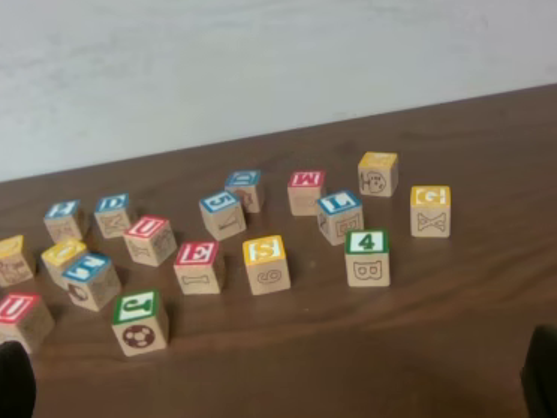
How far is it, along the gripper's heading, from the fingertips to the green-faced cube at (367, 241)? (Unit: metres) 0.235 m.
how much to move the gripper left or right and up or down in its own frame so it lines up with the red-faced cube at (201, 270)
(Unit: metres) 0.051 m left / 0.126 m down.
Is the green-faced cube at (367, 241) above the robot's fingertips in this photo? Yes.
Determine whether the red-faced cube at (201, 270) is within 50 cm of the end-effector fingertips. Yes.
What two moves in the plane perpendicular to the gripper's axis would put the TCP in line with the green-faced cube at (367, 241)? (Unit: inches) 2.8 in right / 3.9 in down.
